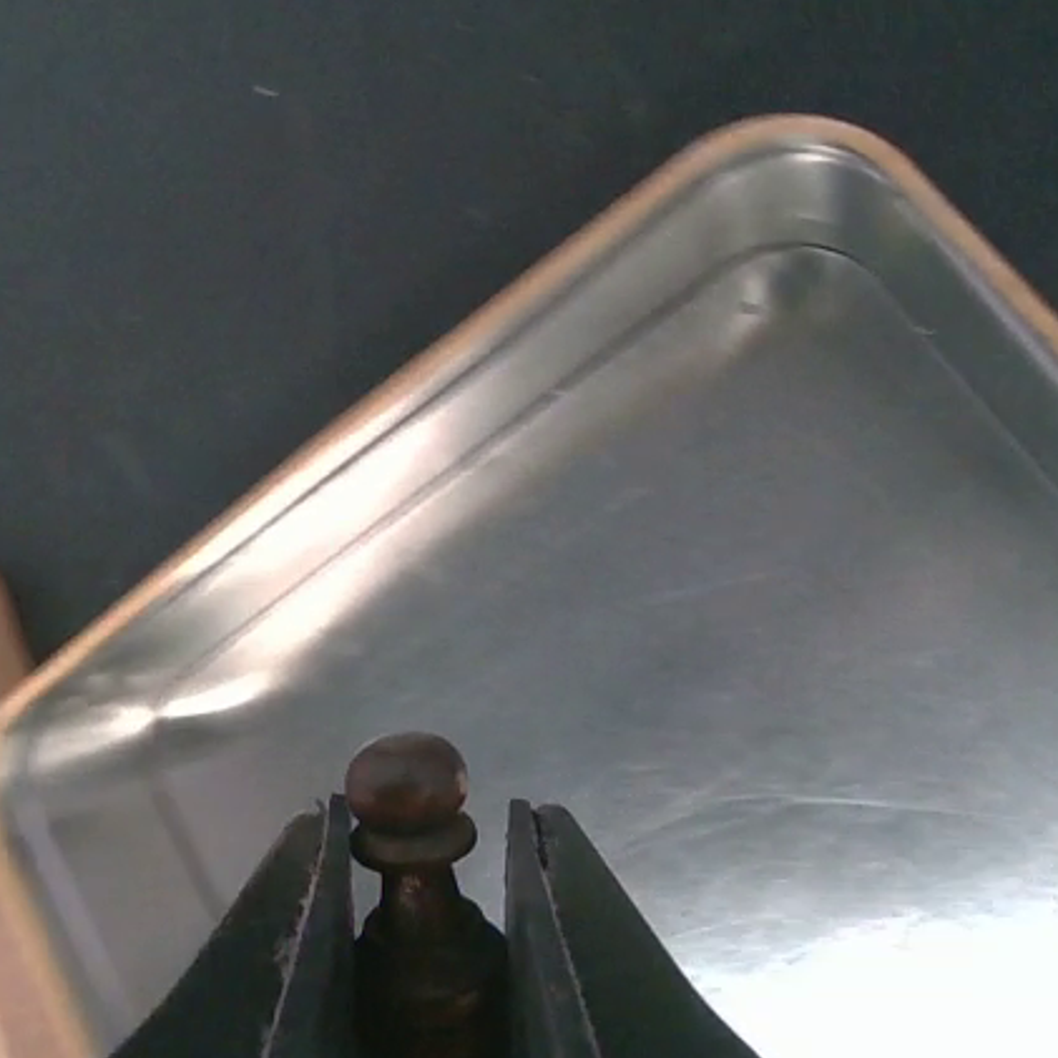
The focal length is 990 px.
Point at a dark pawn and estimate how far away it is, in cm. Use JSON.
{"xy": [428, 961], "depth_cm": 8.8}
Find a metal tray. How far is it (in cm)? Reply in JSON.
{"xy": [775, 554], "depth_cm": 17.8}
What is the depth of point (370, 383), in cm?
21.4
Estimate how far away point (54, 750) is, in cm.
19.0
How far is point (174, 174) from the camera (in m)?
0.238
